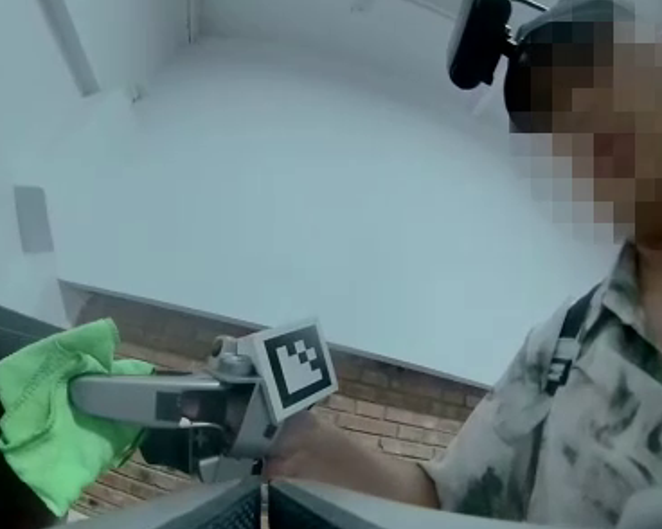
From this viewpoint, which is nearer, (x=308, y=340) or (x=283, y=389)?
(x=283, y=389)

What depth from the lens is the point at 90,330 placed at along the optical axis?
130mm

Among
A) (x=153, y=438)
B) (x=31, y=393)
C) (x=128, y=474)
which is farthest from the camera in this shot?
(x=128, y=474)

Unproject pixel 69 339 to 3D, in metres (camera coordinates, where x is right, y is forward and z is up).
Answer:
(-0.165, 0.119, -0.038)

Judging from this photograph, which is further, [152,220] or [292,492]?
[152,220]

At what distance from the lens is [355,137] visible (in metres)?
1.330

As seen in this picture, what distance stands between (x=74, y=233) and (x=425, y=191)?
1.449 metres

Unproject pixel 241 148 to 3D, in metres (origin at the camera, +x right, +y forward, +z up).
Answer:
(-0.344, 1.101, 0.495)

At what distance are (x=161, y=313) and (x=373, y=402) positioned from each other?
0.849 meters

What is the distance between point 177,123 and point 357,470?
1398mm

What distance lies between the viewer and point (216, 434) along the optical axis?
0.500ft

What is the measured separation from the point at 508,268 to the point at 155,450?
150.6cm

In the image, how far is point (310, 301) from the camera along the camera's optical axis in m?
0.876

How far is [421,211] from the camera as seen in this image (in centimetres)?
122.9

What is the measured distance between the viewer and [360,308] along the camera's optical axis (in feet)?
3.033

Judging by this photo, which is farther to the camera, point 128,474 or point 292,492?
point 128,474

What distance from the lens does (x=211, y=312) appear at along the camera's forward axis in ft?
2.494

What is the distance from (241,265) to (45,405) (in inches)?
30.55

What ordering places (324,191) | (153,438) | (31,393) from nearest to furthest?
(31,393), (153,438), (324,191)

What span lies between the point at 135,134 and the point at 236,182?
21.90 inches

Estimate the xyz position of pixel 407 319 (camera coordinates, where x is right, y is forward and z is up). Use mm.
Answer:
(275, 969, -185)

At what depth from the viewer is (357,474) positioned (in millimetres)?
198

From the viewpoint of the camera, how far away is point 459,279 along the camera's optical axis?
1.134 meters
